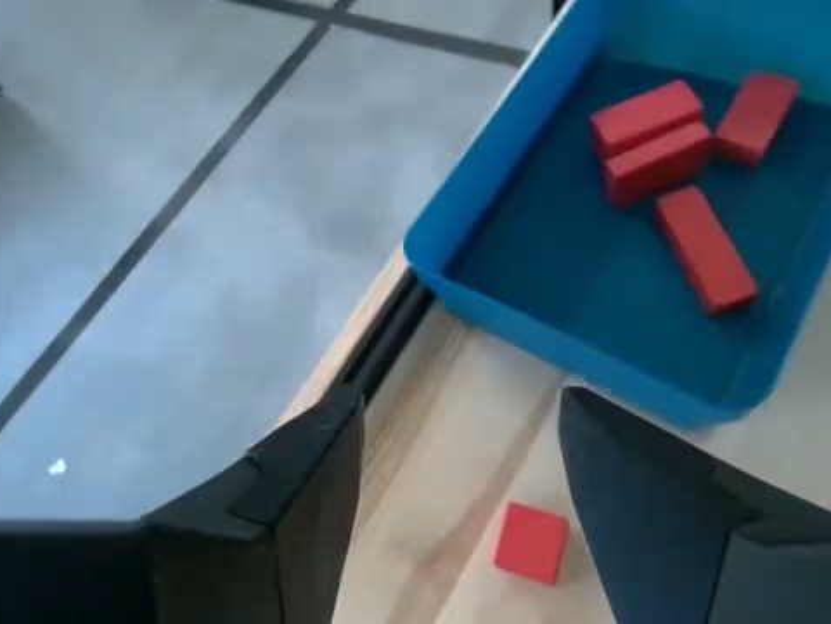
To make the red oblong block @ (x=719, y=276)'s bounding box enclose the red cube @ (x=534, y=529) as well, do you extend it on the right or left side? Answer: left
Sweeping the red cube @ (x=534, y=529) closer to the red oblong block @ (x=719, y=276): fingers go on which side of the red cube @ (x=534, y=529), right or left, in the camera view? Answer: left
